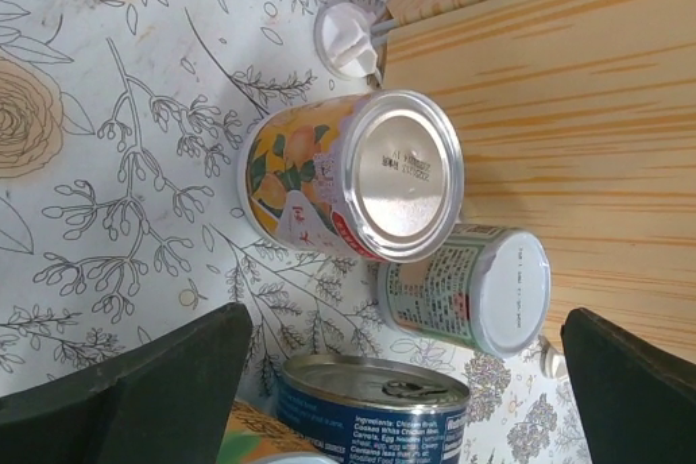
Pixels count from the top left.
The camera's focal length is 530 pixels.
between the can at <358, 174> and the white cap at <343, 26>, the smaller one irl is the white cap.
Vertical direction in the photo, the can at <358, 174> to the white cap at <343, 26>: up.
